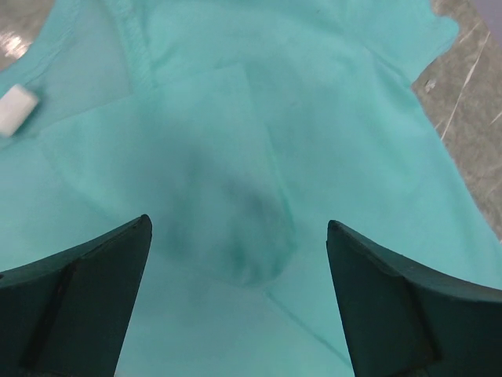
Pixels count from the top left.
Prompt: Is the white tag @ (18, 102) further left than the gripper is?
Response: yes

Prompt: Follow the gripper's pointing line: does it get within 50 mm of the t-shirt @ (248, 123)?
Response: yes

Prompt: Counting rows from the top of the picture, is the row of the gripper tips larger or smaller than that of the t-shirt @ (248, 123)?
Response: larger

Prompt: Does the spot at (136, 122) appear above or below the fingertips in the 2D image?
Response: above

